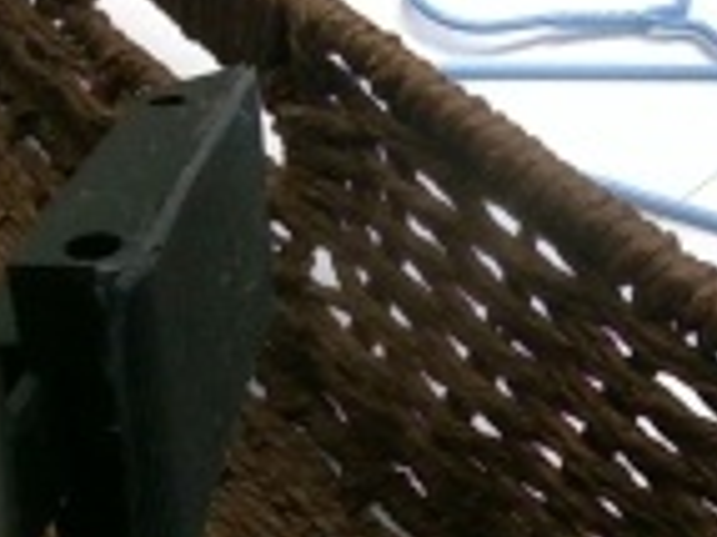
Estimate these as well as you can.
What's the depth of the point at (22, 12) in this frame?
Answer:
28.3 centimeters
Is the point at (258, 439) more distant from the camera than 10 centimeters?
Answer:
yep
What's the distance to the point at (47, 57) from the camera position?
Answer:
27.7 centimeters
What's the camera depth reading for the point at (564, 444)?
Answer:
18.0 centimeters
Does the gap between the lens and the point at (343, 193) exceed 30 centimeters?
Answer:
nope
